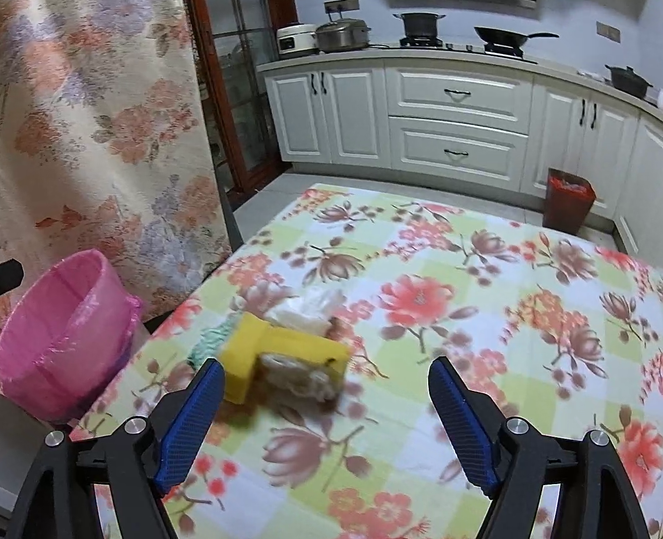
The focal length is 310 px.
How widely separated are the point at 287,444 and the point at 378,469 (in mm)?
73

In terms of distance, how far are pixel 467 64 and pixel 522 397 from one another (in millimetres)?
1480

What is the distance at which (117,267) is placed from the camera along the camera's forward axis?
45.2 cm

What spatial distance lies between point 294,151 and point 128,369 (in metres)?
1.877

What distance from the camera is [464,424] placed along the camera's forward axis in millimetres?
78

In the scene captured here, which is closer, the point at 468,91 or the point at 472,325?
the point at 472,325

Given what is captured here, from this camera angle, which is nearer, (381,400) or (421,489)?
(421,489)

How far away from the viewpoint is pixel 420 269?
1.122ft

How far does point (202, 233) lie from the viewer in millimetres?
658

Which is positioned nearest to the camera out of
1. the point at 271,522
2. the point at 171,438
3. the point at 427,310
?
the point at 171,438

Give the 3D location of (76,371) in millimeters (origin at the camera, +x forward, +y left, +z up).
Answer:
(232, 268, -103)

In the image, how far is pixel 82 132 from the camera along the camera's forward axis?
34.3 cm

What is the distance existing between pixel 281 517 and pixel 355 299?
0.220 meters

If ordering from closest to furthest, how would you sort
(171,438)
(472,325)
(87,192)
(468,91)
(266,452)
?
1. (171,438)
2. (266,452)
3. (472,325)
4. (87,192)
5. (468,91)

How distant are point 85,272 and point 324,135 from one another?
5.370 ft

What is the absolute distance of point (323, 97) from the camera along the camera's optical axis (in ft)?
5.188

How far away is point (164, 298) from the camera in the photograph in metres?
0.554

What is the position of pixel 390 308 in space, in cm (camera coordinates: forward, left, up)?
(30.6, -5.9, -3.8)

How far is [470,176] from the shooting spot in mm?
1489

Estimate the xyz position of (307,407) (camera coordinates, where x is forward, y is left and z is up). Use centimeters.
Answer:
(23.8, 2.0, -11.3)

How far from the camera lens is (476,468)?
0.065 meters

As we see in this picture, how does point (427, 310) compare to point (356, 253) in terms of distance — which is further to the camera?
point (356, 253)

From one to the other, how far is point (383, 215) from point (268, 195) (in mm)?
1586
